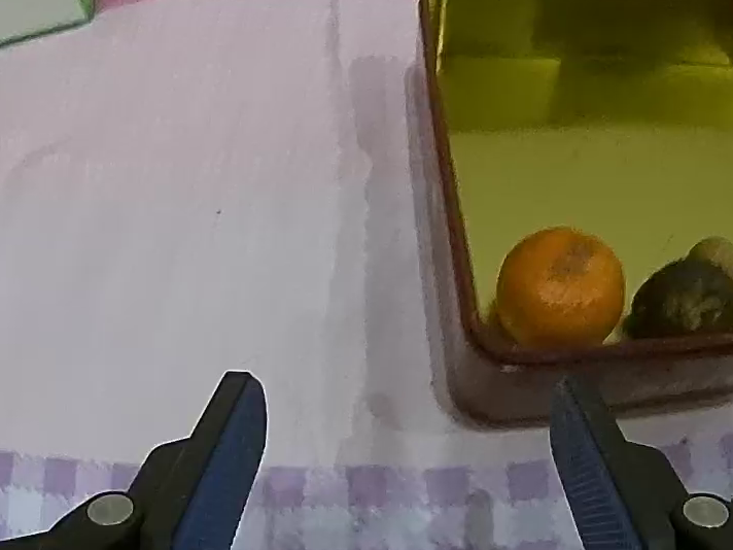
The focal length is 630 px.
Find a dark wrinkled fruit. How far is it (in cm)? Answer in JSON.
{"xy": [685, 298], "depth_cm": 18.9}
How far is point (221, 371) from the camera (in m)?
0.20
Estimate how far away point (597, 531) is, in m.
0.09
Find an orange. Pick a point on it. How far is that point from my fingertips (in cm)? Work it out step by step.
Where the fingertips would meet: at (403, 386), depth ≈ 13.1 cm
Orange: at (558, 294), depth ≈ 18.4 cm
Ahead = object depth − fingertip depth = 18.4 − 13.1 = 5.3 cm
Right of the fingertips ≈ 4.6 cm
Down from the fingertips ≈ -1.3 cm
Distance = √(ahead² + right² + down²) = √(5.3² + 4.6² + (-1.3)²) = 7.1 cm
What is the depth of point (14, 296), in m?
0.21
